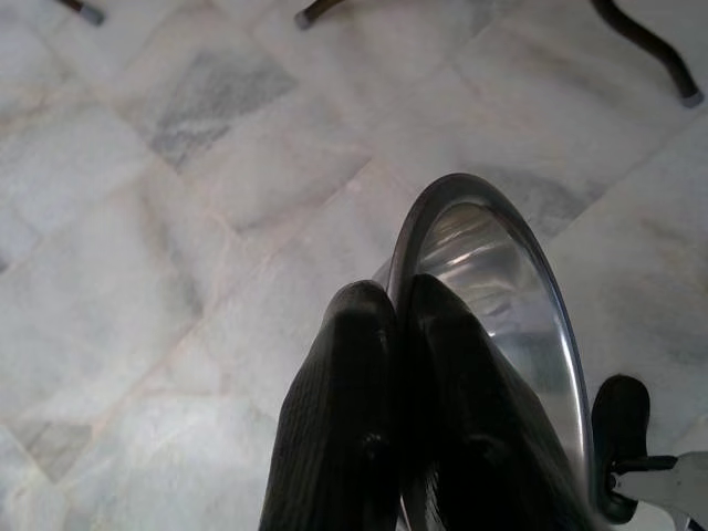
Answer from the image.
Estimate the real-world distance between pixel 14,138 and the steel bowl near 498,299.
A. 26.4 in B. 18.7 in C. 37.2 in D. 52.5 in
C.
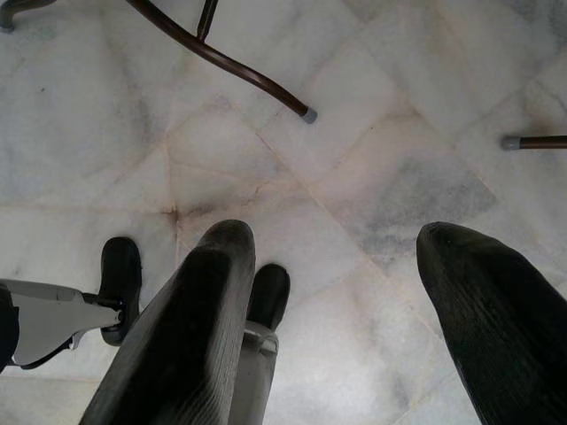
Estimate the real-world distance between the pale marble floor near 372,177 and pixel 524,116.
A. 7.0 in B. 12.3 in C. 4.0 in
B.
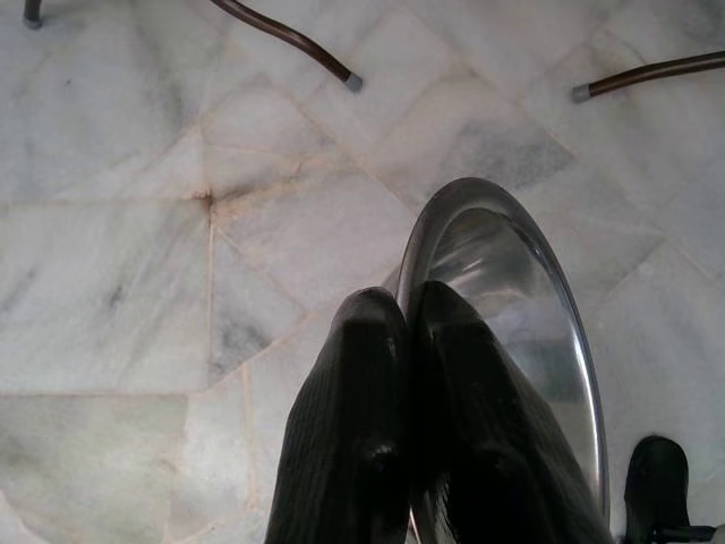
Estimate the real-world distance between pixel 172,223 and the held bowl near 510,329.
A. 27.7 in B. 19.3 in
A.
